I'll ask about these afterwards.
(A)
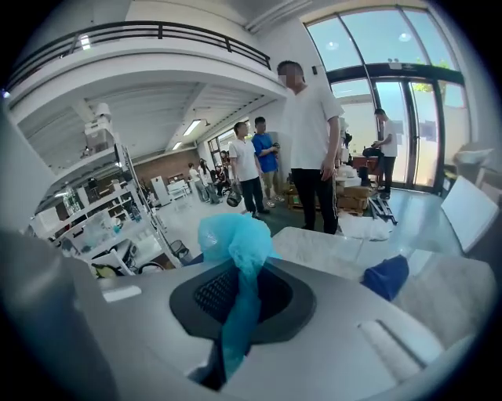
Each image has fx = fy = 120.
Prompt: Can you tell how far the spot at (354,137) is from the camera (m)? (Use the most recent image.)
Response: 1.9

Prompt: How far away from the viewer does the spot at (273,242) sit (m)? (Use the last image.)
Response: 0.5

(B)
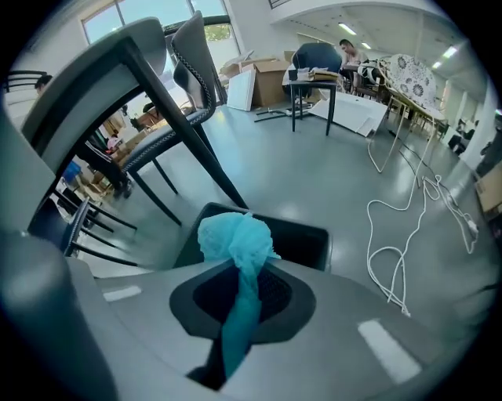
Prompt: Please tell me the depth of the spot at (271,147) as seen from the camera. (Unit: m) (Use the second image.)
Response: 0.9

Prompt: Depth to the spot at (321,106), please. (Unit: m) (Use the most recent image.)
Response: 1.1

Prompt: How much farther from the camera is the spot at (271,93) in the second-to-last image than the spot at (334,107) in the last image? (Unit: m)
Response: 1.1

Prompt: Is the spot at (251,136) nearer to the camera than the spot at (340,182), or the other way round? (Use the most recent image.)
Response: spot at (340,182)

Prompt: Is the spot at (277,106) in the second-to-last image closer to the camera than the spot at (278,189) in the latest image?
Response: no

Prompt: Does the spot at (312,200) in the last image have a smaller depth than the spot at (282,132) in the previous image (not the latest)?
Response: yes

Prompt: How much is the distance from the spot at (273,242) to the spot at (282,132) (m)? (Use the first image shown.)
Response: 3.1

